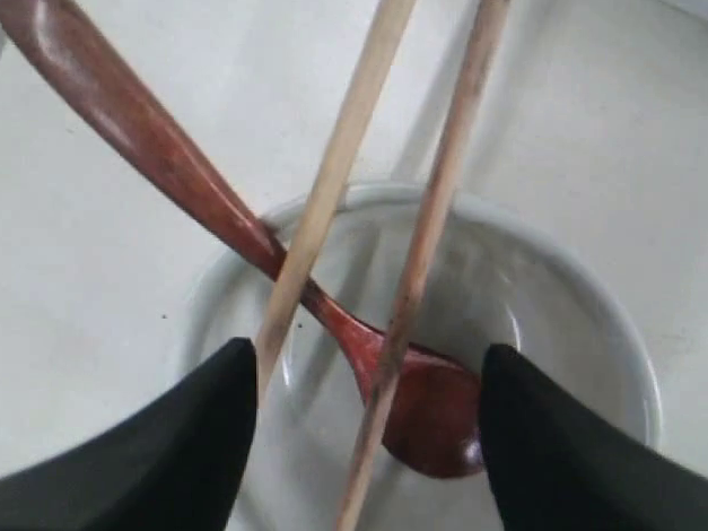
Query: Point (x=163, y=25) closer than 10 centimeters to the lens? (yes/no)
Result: no
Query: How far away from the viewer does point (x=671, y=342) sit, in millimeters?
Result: Maybe 183 millimeters.
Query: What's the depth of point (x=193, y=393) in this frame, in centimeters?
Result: Somewhere near 9.1 centimeters.
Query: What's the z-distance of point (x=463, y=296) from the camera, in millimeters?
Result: Point (x=463, y=296) sits about 189 millimeters away.
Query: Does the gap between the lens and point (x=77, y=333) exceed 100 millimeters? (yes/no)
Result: yes
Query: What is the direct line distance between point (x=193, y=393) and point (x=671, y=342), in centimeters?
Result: approx 15.8 centimeters
